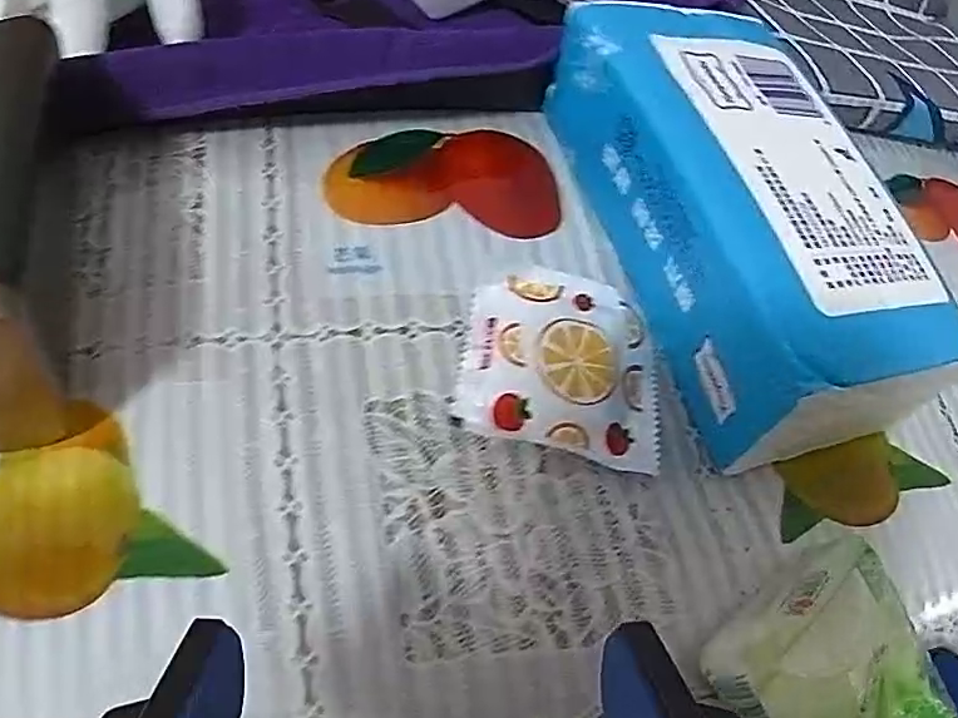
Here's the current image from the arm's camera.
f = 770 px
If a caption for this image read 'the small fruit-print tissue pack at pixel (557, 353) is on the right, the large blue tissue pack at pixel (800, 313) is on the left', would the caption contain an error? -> yes
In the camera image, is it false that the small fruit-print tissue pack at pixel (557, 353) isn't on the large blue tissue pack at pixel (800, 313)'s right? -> no
